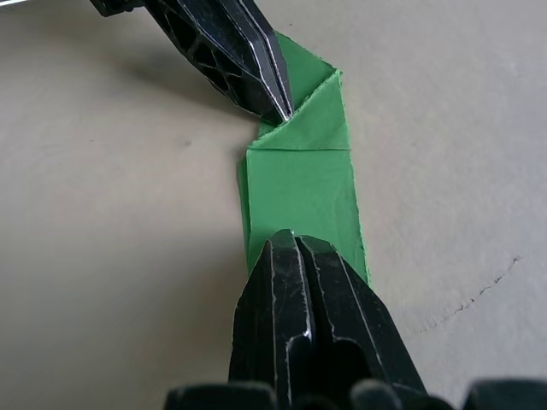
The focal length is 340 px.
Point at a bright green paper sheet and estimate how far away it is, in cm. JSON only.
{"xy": [297, 184], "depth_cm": 11.4}
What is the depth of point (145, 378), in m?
0.084
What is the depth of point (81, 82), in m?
0.123
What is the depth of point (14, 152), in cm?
10.9
